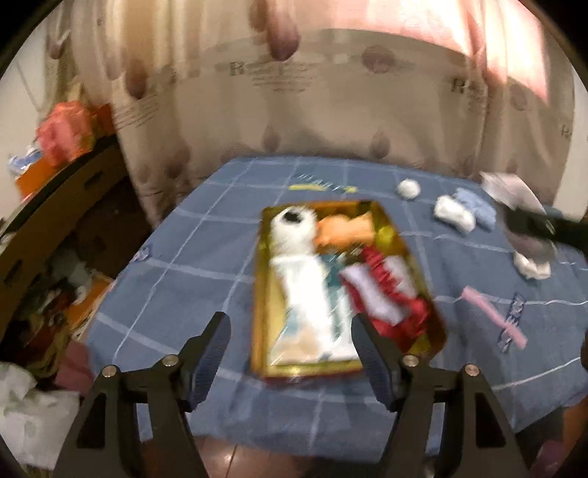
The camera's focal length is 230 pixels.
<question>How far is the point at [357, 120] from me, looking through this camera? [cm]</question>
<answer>Its depth is about 46.3 cm.</answer>
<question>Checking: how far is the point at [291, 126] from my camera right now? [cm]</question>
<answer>It's roughly 50.8 cm from the lens.</answer>
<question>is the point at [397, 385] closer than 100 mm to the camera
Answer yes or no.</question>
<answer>yes</answer>
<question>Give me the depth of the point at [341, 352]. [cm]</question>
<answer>Close to 18.9 cm.</answer>
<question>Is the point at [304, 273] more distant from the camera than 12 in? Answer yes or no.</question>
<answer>no</answer>
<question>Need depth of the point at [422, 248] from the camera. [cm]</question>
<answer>Looks like 29.9 cm.</answer>
